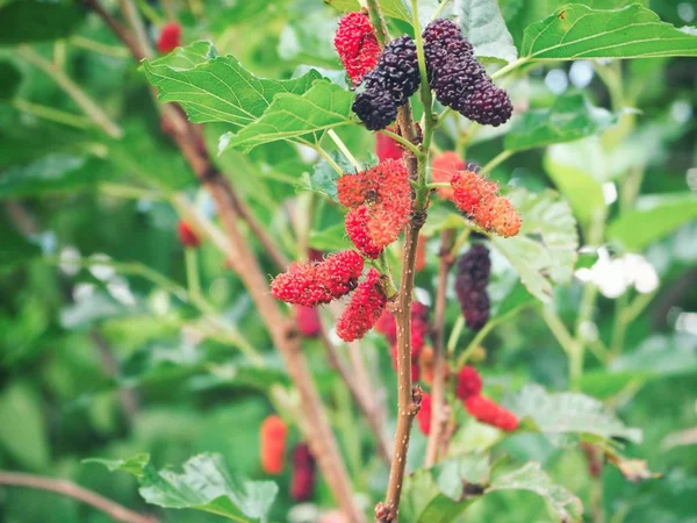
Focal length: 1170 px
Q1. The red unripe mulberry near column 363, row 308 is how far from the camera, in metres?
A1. About 0.302 metres

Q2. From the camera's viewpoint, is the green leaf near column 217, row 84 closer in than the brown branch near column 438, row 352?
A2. Yes

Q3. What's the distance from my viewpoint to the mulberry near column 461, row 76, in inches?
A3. About 11.4 inches

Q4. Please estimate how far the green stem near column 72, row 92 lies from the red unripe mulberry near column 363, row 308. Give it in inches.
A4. About 14.1 inches

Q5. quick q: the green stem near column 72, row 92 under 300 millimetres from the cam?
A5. No

